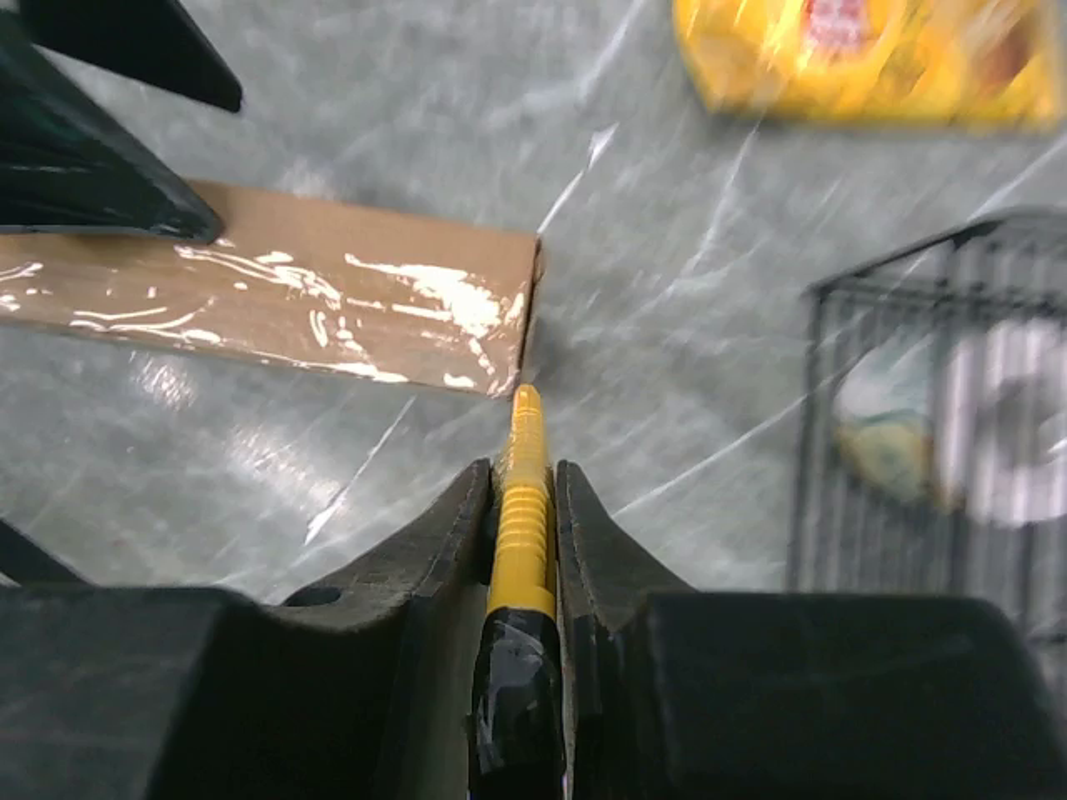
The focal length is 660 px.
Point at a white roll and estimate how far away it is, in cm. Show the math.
Location: (1002, 432)
Opposite edges: (1001, 324), (1001, 524)
Size in pixels = 524 − 324 = 200 px
Real size ≈ 9.9 cm
Depth = focal length × real size ÷ size in pixels = 660 × 9.9 ÷ 200 = 32.7 cm
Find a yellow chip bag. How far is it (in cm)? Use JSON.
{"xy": [969, 62], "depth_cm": 41.4}
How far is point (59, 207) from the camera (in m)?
0.204
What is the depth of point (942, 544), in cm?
42.7
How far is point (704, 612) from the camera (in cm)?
3.3
